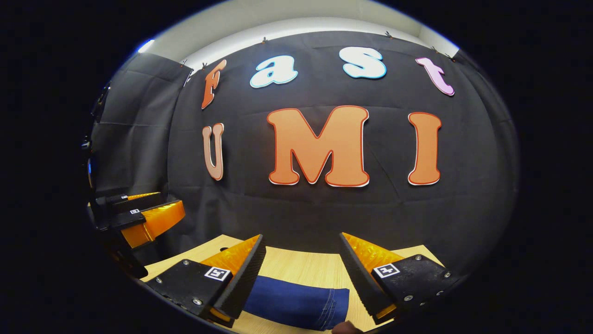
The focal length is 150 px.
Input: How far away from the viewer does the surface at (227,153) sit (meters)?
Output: It's 0.605m away.
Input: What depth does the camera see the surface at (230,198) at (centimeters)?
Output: Around 65.7cm.
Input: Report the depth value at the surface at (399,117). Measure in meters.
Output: 0.408m or so.
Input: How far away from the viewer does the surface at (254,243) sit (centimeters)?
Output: That's 12.3cm.
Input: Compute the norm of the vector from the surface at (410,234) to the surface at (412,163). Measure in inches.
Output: About 14.3in apart.
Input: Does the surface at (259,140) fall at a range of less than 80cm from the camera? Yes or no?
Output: Yes.
